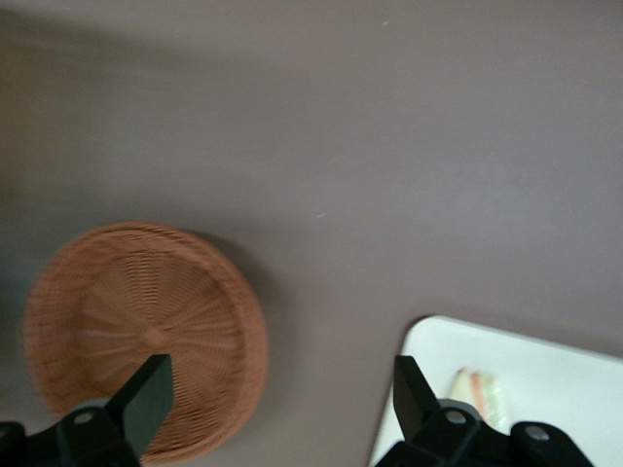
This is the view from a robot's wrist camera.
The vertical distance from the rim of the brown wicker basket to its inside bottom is 4.3 cm.
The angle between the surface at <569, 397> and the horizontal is 0°.
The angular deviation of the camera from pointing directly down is 7°.
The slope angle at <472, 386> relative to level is 1°.
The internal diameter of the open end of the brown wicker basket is 26.9 cm.
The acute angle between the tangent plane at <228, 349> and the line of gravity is 87°.
